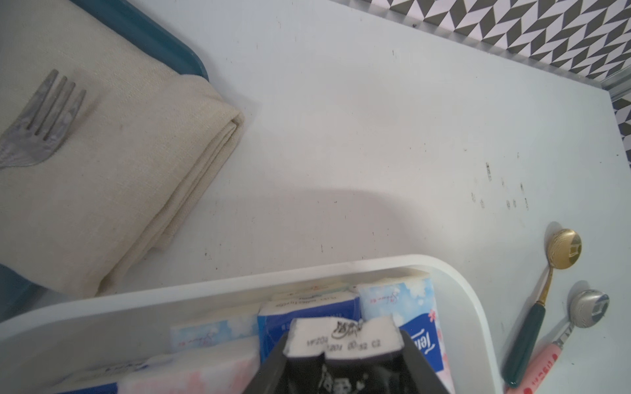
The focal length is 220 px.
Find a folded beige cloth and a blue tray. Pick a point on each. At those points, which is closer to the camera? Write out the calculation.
Folded beige cloth: pixel (119, 171), depth ≈ 13.8 cm
Blue tray: pixel (143, 30), depth ≈ 17.3 cm
Comparison: 13.8 < 17.3
Answer: folded beige cloth
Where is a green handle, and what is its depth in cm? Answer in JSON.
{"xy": [524, 346], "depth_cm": 22.2}
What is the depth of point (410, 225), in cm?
22.1
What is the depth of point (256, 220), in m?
0.175
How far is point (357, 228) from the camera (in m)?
0.203
